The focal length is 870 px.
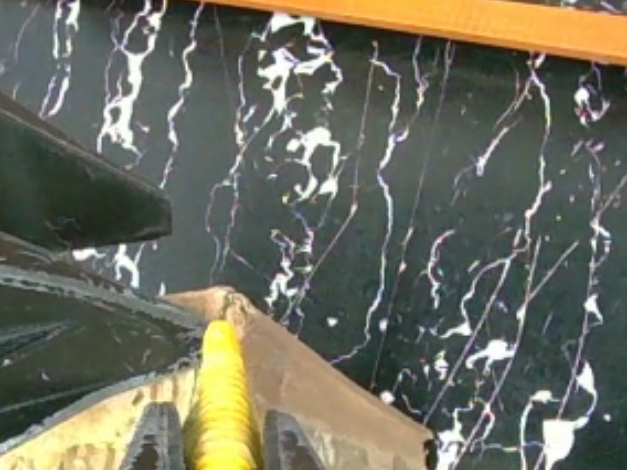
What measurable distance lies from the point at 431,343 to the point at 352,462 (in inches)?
6.78

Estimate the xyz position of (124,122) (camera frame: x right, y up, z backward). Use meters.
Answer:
(-0.115, 0.068, -0.528)

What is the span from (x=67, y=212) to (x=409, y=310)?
8.77 inches

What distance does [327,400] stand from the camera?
0.251 metres

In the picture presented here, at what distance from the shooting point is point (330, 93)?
19.12 inches

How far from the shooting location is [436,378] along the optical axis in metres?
0.413

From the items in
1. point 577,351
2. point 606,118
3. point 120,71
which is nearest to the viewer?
point 577,351

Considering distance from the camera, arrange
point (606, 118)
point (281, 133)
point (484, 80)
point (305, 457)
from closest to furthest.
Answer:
point (305, 457) < point (606, 118) < point (484, 80) < point (281, 133)

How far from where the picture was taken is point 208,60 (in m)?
0.522

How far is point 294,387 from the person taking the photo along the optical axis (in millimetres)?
235

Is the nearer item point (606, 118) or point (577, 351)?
point (577, 351)

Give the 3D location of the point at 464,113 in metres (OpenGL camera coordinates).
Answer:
(0.076, 0.061, -0.455)

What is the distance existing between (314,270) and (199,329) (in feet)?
0.824

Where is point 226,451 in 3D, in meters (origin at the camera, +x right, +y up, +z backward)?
(-0.013, -0.031, -0.123)

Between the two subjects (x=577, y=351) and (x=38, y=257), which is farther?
(x=577, y=351)

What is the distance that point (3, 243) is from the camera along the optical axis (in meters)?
0.175

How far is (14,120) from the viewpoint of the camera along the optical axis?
0.225m

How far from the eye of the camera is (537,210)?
425 millimetres

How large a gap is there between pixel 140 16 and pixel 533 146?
261 millimetres

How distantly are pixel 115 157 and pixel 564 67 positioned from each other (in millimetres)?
256

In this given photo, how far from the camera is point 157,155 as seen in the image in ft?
1.677

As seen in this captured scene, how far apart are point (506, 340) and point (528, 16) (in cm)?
15.6

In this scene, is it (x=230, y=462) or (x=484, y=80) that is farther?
(x=484, y=80)
